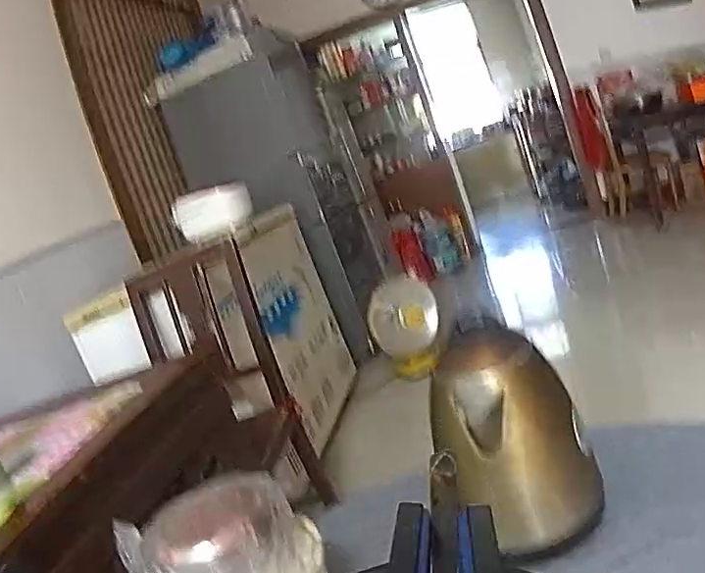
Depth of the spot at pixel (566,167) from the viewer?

4524 mm or so.

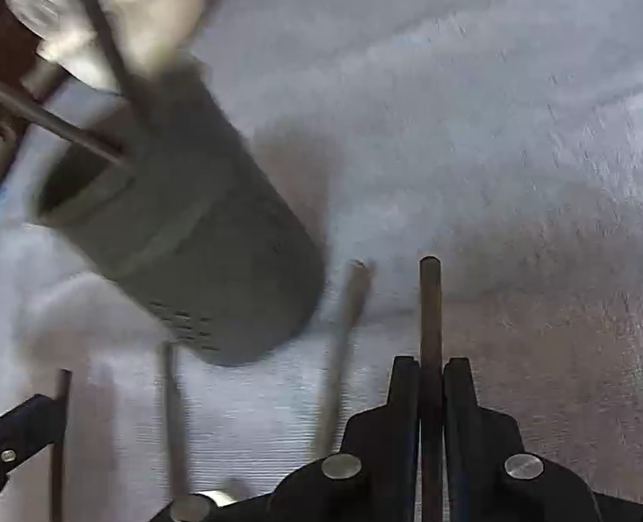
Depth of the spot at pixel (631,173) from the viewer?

167 mm or so.

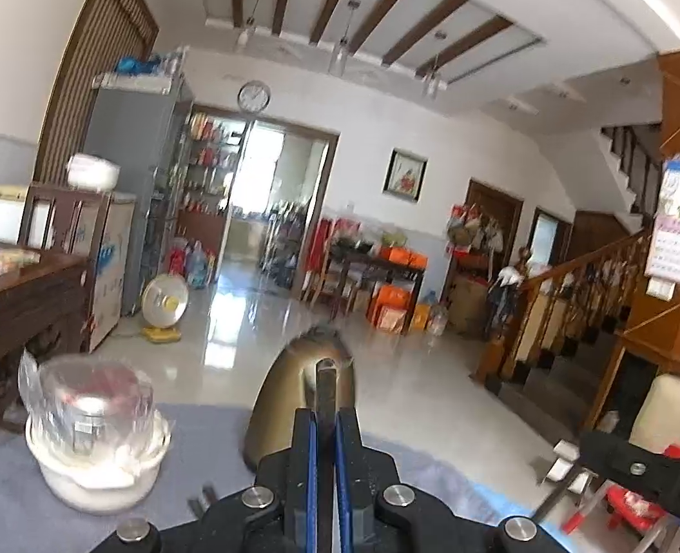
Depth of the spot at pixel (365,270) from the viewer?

4453 mm or so.

